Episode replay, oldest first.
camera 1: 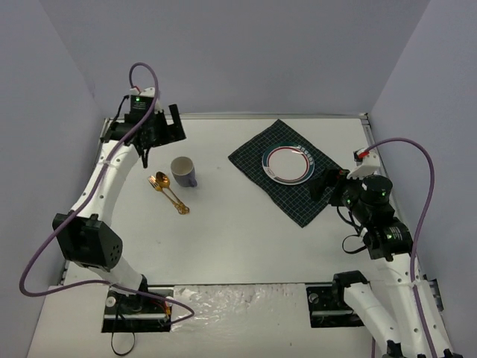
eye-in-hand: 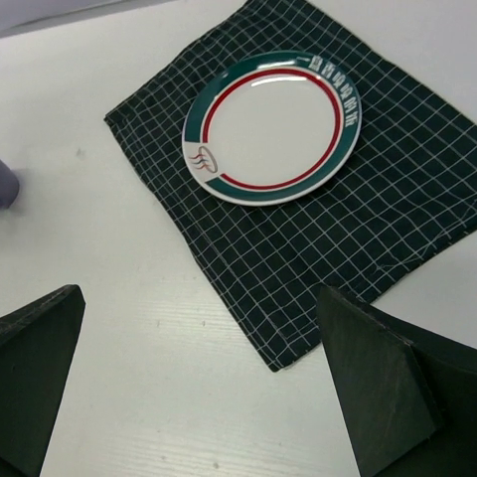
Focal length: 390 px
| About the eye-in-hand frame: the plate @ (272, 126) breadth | 7.8 in. |
